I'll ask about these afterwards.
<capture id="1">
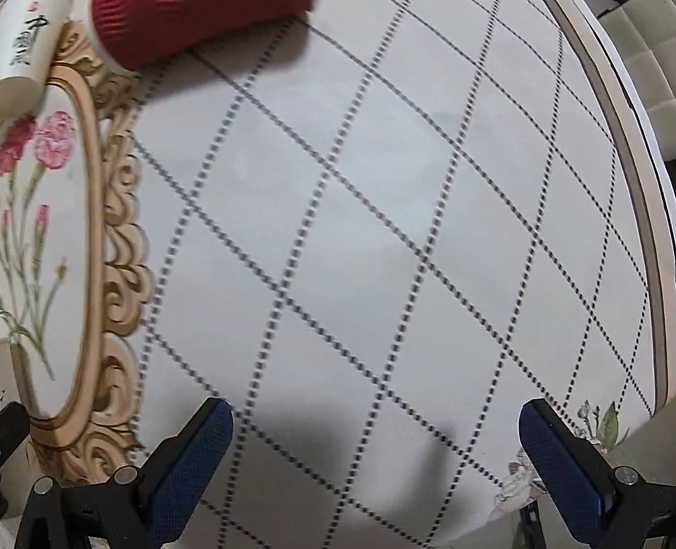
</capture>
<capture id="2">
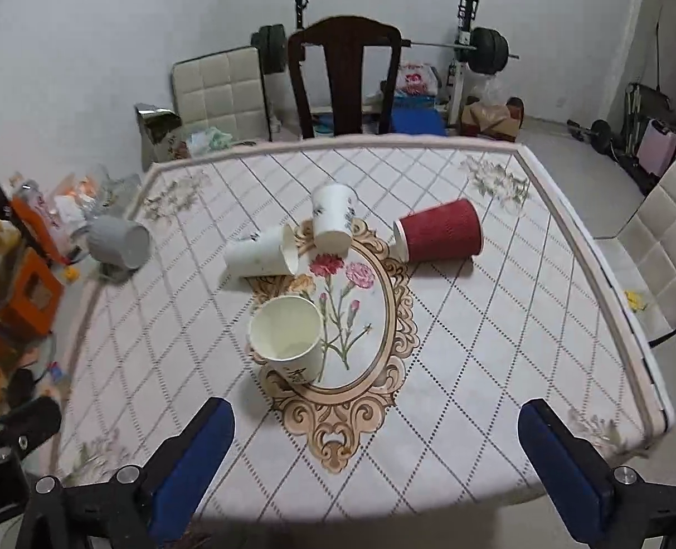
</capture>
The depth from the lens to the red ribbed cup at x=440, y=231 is 44.7 cm.
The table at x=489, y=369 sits 38.4 cm from the camera.
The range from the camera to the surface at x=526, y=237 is 52.4 cm.
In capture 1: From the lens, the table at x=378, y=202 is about 16.0 cm away.
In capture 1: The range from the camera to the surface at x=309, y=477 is 15.2 cm.
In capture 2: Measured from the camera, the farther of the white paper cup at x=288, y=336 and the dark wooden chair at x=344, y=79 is the dark wooden chair.
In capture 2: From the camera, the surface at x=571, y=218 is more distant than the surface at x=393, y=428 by 19.8 cm.
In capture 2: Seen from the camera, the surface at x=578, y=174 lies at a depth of 198.5 cm.
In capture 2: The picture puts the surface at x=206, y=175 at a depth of 69.8 cm.
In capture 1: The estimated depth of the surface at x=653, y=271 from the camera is 17.3 cm.
